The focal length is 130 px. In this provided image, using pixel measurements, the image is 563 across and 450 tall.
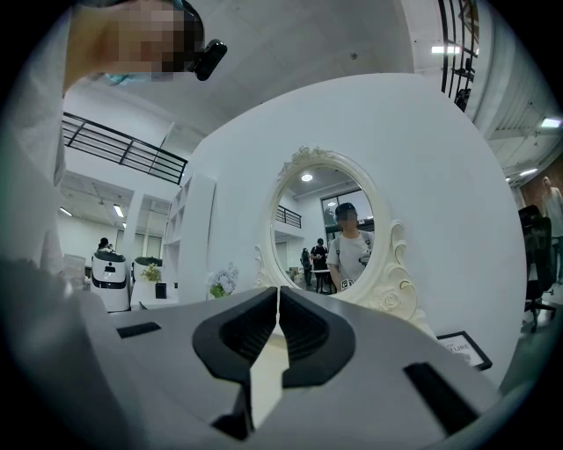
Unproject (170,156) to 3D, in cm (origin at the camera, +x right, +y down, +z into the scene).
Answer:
(-313.7, -190.5, 281.9)

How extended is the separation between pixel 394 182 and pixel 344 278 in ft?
1.257

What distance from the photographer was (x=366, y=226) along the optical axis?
422mm

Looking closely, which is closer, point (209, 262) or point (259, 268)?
point (259, 268)

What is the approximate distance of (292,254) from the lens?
0.603m

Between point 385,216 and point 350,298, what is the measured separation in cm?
28.7

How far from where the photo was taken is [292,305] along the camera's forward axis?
84 millimetres

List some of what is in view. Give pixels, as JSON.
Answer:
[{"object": "mirror", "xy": [333, 231]}]

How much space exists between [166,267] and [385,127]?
2246mm

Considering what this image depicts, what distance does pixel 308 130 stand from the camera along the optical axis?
0.653 m

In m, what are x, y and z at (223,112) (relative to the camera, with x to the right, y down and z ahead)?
(-1.815, -3.487, 3.206)

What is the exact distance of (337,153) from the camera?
49.9 centimetres

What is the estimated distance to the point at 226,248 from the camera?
0.897m

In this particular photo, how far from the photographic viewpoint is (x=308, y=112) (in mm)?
689

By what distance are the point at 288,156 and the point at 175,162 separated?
403.9 centimetres

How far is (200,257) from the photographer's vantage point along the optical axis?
1047 mm

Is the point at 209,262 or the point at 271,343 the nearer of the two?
the point at 271,343

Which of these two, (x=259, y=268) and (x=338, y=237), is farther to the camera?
(x=259, y=268)
